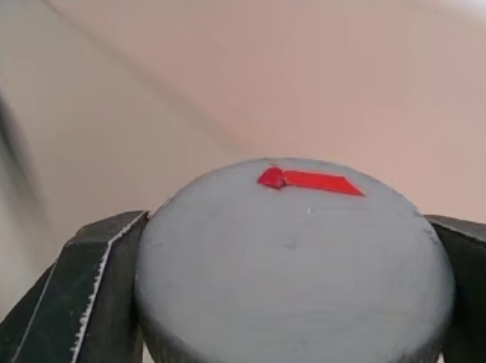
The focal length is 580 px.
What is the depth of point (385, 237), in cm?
9.0
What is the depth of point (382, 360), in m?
0.07
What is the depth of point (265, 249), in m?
0.09
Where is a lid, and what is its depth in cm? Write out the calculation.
Location: (293, 288)
Edge pixels: (137, 295), (452, 295)
Span in the image = 452 - 137 = 315 px
True span ≈ 4.4 cm
Depth = focal length * true span / span in the image = 580 * 4.4 / 315 = 8.1 cm
